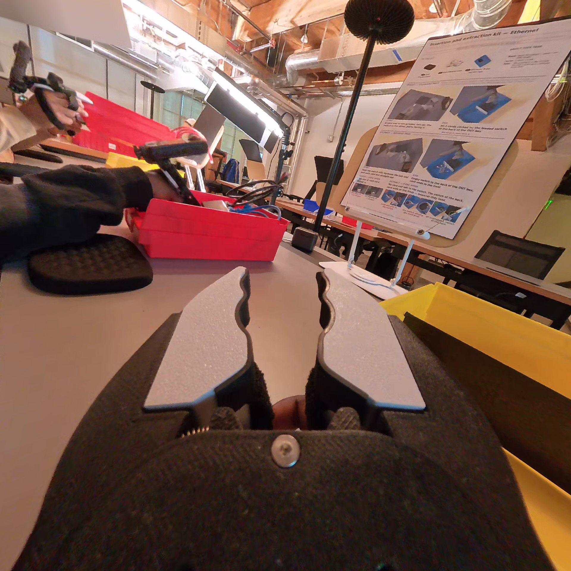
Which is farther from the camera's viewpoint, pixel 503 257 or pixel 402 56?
pixel 402 56

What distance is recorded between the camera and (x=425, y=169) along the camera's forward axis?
0.53 meters

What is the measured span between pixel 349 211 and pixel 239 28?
565.8 centimetres

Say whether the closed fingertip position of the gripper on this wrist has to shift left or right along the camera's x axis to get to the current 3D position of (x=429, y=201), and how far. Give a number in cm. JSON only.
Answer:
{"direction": "right", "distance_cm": 31.0}

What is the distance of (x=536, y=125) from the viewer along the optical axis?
13.116ft

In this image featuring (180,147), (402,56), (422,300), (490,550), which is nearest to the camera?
(490,550)

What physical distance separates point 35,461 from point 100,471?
145 mm

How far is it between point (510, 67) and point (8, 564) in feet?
2.83

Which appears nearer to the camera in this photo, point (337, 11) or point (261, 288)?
point (261, 288)

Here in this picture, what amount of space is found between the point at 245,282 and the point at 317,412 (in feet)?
0.49

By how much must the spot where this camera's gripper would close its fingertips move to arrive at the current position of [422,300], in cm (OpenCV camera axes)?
(19.2, 2.9, 19.1)

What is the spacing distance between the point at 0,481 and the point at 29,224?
0.986 feet

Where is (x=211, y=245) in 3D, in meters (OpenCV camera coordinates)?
(-0.143, -0.077, 0.459)

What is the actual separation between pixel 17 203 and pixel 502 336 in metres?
0.64

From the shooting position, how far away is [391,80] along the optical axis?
4.33 m

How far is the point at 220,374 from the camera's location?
0.07m

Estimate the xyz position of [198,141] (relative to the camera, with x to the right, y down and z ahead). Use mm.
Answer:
(-168, -277, 460)

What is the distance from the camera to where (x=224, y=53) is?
162.50 inches

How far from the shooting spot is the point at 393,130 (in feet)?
1.92

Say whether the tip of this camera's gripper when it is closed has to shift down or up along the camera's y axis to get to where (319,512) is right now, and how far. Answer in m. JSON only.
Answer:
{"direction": "down", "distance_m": 0.048}

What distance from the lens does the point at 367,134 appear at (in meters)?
0.63

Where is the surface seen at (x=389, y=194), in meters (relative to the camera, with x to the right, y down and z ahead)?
(0.246, -0.215, 0.568)

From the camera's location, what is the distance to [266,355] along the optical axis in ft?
0.88

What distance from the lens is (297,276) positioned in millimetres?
529

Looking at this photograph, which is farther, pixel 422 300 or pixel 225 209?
pixel 225 209

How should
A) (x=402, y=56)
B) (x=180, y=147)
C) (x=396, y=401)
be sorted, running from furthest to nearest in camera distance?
1. (x=402, y=56)
2. (x=180, y=147)
3. (x=396, y=401)

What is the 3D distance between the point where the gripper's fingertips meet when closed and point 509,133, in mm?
584
